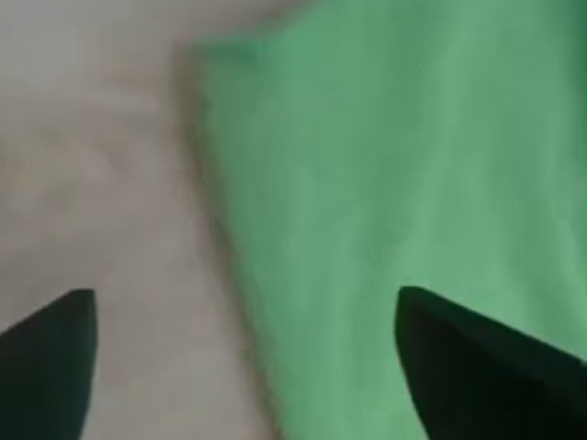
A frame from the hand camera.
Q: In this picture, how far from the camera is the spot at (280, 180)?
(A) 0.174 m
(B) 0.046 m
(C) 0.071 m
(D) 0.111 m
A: A
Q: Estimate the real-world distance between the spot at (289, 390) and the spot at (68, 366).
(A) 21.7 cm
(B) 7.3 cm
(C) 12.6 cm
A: C
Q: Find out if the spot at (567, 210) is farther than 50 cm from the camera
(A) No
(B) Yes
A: A
